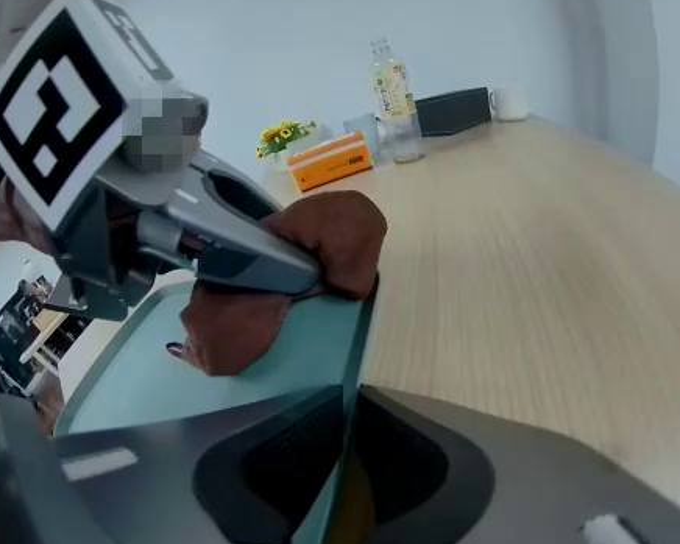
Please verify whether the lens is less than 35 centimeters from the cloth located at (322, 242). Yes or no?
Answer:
yes
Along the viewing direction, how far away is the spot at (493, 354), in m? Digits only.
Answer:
0.102
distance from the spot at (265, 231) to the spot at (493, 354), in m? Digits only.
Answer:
0.139
